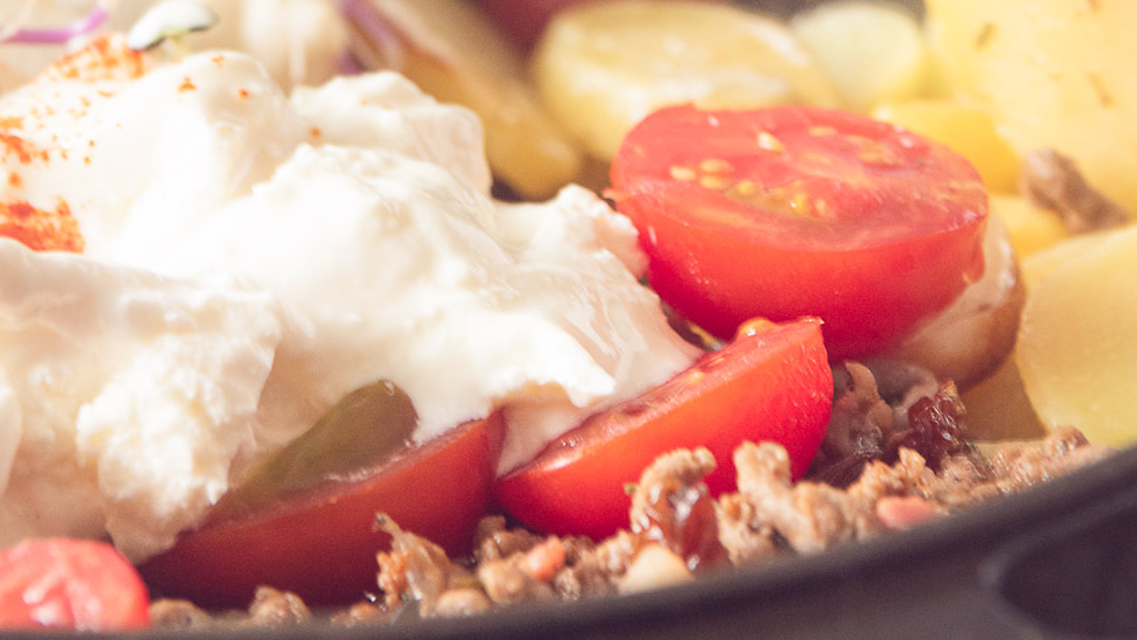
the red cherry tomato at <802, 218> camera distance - 26.5cm
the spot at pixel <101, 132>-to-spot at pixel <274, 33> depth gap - 4.2cm
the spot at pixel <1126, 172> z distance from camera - 30.5cm
